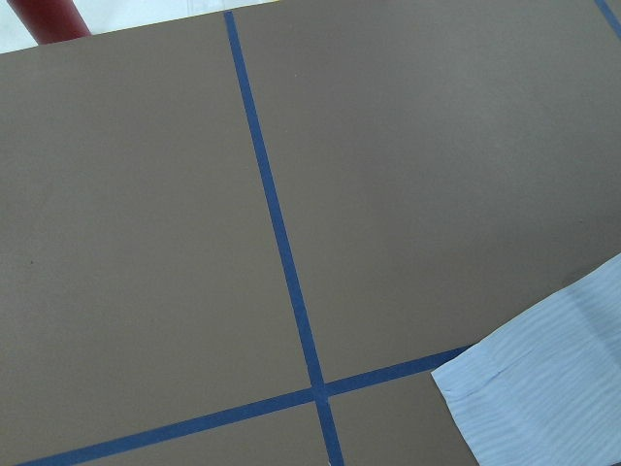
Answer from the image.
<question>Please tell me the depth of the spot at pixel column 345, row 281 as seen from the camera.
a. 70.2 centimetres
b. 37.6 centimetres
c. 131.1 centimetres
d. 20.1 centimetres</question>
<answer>b.</answer>
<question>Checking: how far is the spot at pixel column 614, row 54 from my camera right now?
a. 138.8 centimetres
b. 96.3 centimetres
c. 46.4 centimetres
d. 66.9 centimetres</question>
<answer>c.</answer>
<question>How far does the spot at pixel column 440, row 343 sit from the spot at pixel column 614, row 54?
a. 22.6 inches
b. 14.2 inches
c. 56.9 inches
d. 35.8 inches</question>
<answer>b.</answer>
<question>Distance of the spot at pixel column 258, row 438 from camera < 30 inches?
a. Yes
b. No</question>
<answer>a.</answer>
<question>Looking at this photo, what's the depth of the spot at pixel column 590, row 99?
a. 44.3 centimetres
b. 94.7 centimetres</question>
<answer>a.</answer>
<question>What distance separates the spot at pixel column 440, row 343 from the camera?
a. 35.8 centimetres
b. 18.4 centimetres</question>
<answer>a.</answer>
